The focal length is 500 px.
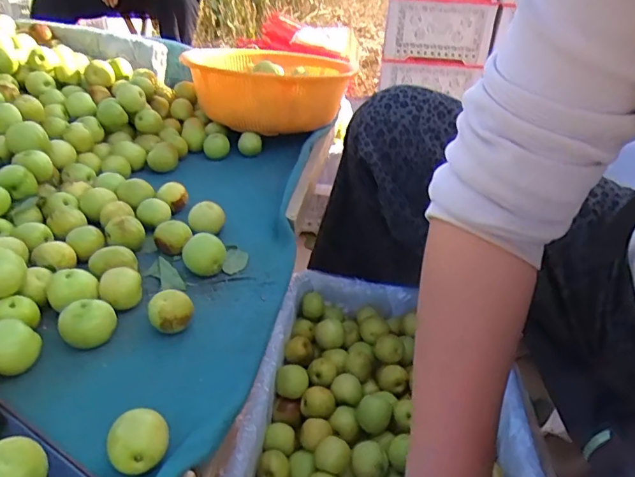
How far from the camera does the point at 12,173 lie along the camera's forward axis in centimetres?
50.6

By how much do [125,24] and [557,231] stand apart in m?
2.431

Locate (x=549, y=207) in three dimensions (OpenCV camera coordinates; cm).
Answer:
(14.5, -1.9, 30.9)

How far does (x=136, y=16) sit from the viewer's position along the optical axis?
2.219 metres

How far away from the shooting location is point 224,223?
53.8 centimetres

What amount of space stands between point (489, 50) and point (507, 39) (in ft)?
6.266

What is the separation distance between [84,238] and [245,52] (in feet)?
1.691

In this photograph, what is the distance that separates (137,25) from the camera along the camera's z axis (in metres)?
2.339

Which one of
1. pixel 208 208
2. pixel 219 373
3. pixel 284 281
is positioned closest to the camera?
pixel 219 373

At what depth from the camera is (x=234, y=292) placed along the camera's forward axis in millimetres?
461

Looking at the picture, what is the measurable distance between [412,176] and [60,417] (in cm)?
40.2

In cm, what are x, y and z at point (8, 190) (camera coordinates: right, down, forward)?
(-31.3, -4.8, 50.2)

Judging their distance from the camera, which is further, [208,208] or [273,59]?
[273,59]

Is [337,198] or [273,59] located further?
[273,59]

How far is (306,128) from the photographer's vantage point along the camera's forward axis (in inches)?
29.07

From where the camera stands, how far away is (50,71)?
71.7 centimetres

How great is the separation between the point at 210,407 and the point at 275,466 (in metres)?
0.174

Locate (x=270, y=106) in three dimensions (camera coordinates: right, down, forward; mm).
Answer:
(-64, -179, 671)

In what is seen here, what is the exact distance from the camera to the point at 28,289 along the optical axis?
0.401 meters

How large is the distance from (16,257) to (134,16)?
7.176 ft

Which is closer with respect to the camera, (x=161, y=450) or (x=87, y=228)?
(x=161, y=450)

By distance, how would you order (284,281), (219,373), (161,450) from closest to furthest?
(161,450) → (219,373) → (284,281)

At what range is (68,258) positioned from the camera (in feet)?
1.486
